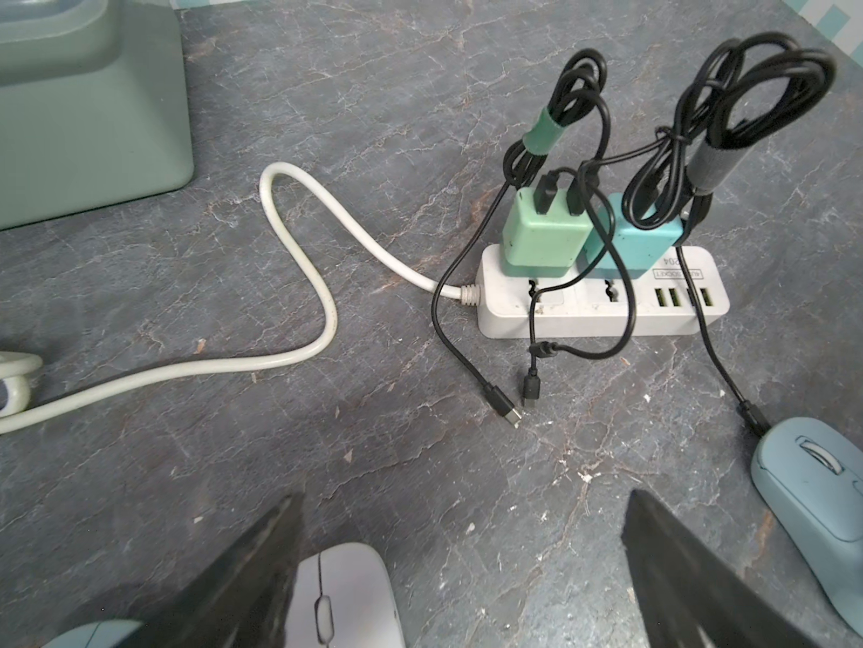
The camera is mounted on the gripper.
As seen in the photo, from the white power strip at (600, 314) the gripper is off to the left.
Increasing the gripper's distance from the white mouse at (342, 594) requires a lateral move to the right.
The vertical direction in the picture that takes the white power strip at (600, 314) to the white mouse at (342, 594) is down.
